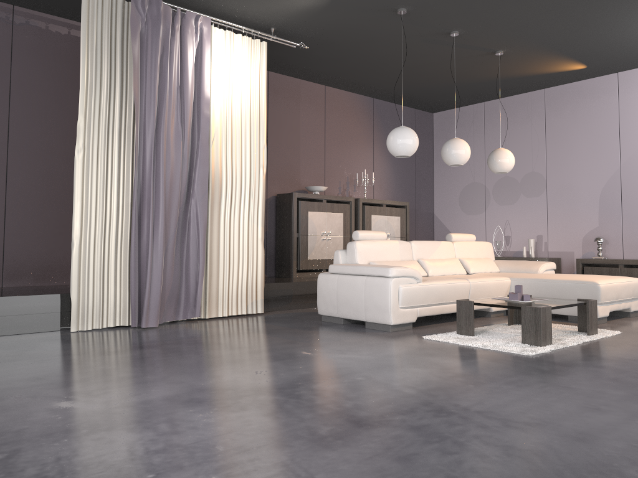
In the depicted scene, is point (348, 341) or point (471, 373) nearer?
point (471, 373)

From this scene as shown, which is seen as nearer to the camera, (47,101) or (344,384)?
(344,384)

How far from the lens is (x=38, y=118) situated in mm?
5406

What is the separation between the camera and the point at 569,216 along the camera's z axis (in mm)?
7663

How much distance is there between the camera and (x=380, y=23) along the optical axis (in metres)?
5.69

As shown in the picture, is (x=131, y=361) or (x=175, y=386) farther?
(x=131, y=361)

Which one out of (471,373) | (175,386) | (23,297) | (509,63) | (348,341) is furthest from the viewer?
(509,63)

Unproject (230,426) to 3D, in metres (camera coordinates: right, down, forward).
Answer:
(-0.34, 0.83, 2.14)

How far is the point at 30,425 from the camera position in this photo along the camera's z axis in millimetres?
2143

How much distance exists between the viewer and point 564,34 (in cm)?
597

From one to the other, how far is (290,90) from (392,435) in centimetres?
602

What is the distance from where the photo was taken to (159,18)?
4.83 m

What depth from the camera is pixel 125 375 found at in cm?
297

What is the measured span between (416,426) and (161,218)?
323 cm

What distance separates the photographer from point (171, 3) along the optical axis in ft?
17.2

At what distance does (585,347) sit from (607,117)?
455cm

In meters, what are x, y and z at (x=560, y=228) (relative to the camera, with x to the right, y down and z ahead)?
(3.39, 0.24, 7.75)

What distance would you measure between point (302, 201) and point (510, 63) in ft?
10.3

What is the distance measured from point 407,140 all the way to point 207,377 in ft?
9.98

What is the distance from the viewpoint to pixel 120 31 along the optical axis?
4792 mm

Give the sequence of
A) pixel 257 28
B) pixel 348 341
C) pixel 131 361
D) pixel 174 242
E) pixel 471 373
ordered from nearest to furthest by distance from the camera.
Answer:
pixel 471 373
pixel 131 361
pixel 348 341
pixel 174 242
pixel 257 28

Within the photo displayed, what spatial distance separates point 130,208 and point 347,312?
2.09 metres

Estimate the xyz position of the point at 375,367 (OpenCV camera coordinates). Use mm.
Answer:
(327, 903, 3197)
